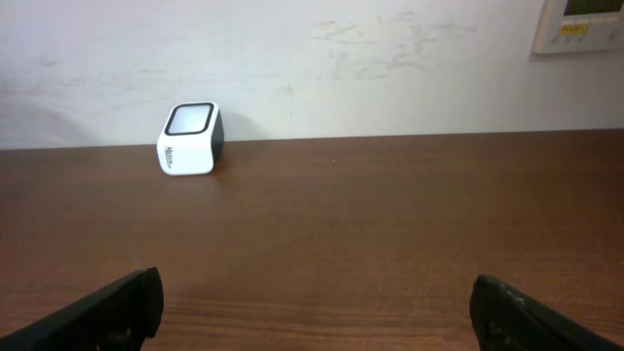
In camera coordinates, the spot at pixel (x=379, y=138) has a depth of 24.1 inches.
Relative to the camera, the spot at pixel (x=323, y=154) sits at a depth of 22.4 inches.
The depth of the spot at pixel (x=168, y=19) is 21.7 inches.
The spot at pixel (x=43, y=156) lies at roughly 25.7 inches from the camera.
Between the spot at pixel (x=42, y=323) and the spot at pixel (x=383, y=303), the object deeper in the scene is the spot at pixel (x=383, y=303).
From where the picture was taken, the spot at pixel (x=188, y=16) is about 21.4 inches away.
